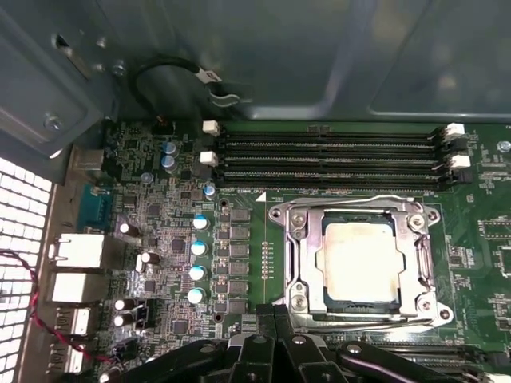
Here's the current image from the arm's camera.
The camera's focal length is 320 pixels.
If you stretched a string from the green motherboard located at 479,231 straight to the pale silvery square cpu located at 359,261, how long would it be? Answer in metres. About 0.078 m, straight-line.
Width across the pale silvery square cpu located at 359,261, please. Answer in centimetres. Maybe 4.8 cm.
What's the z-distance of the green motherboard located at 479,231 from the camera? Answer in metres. About 0.187 m.
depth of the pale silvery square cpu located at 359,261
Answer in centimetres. Depth: 17.6 cm.
